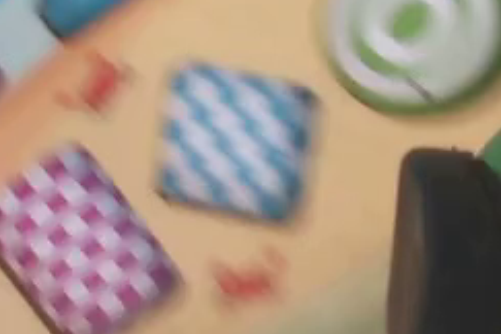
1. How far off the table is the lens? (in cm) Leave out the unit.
20.6
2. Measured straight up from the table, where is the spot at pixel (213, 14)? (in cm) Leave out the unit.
0.0
